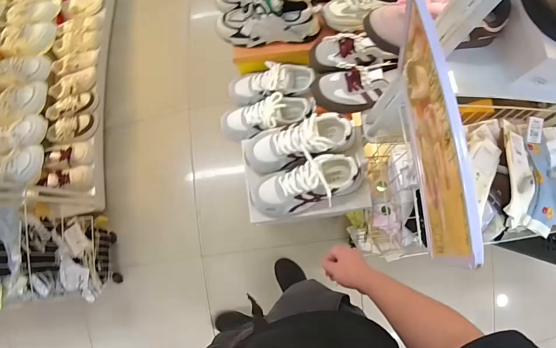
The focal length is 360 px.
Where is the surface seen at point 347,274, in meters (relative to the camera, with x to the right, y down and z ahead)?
(0.114, 0.163, 0.564)

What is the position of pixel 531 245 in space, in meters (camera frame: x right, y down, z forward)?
(0.686, 0.157, 0.781)

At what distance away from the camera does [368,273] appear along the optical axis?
0.541 meters

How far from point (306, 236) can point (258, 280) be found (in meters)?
0.272

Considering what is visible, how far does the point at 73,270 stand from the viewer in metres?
1.093

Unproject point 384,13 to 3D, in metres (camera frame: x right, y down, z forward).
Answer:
(0.148, -0.250, 0.484)

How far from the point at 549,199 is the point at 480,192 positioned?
0.609 feet

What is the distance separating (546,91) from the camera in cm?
50.8

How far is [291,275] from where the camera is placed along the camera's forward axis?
1.391 m

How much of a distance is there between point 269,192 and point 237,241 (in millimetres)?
667

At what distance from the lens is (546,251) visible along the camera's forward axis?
2.541 feet

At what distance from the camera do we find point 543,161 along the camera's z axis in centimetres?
64.0

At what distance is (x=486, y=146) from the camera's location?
0.658 meters

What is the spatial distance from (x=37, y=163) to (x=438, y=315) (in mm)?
1065

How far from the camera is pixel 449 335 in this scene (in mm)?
365

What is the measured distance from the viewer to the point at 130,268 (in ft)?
5.176
